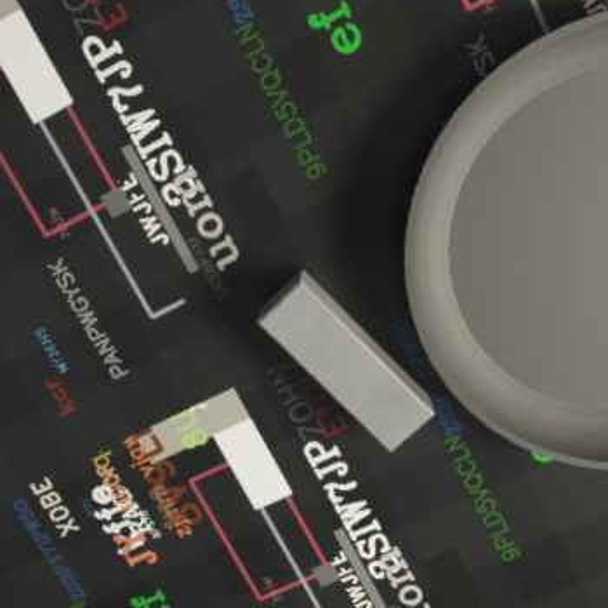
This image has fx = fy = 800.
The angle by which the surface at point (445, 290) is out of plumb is 65°.
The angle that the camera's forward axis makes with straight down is 15°.
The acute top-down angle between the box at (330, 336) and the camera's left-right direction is 46°.
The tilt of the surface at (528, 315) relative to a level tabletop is 0°.
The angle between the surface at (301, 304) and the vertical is 90°.
